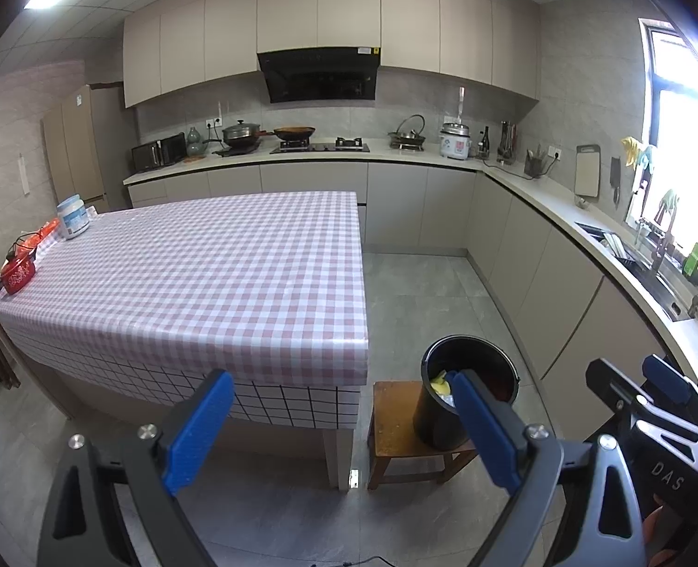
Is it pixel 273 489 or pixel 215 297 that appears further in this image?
pixel 273 489

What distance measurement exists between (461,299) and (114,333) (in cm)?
187.0

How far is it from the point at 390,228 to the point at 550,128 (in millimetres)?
1590

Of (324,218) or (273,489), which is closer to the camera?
(324,218)

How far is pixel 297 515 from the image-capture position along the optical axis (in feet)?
2.577

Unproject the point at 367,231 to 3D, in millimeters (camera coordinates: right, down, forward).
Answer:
(145, -397, 2140)

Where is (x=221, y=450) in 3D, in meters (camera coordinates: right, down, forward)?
(-0.544, 0.716, 0.970)

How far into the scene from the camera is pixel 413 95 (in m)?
1.948

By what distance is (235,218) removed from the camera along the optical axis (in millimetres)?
716

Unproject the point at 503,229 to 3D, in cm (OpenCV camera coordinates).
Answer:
(98.4, -34.8, 158.0)

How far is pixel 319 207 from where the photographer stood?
0.771 metres

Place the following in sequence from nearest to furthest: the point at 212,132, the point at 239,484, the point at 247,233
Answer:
1. the point at 247,233
2. the point at 239,484
3. the point at 212,132

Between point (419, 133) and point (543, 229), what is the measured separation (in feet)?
4.641

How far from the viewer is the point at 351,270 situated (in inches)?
20.13

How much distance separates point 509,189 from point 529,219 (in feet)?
0.989

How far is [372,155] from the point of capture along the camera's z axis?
5.908ft

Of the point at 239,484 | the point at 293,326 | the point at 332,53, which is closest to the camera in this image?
the point at 293,326

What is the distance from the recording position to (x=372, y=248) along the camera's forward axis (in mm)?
2227

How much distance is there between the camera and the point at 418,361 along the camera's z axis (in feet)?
4.564

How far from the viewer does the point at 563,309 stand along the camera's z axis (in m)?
1.026

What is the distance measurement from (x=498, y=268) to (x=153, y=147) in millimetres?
2784

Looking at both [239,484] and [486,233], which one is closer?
[239,484]

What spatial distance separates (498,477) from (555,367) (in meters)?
1.397
